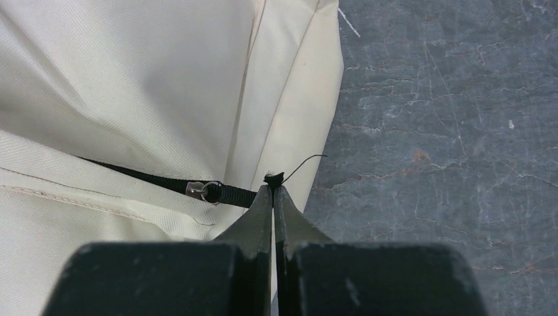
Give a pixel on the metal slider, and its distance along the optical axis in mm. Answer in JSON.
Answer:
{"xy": [198, 191], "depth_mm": 147}

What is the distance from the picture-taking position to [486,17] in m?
0.32

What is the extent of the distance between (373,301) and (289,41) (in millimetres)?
204

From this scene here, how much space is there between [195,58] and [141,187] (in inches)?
3.09

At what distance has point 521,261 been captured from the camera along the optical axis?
307mm

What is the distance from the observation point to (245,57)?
0.651 feet

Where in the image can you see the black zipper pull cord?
(237,195)

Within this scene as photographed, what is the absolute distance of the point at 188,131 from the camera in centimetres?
15.6

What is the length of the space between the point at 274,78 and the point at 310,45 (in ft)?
0.13

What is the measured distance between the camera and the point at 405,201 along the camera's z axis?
0.28 metres

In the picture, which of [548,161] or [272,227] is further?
[548,161]

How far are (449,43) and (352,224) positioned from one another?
221 mm

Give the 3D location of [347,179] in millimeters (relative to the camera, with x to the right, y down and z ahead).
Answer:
(66, 19, 271)

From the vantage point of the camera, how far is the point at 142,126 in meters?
0.14

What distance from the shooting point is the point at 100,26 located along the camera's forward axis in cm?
12.8

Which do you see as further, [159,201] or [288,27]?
[288,27]

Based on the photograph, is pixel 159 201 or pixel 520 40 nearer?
pixel 159 201

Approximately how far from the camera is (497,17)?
32.0cm

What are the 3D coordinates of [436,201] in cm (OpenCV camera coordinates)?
(16.3, 4.3, 28.9)
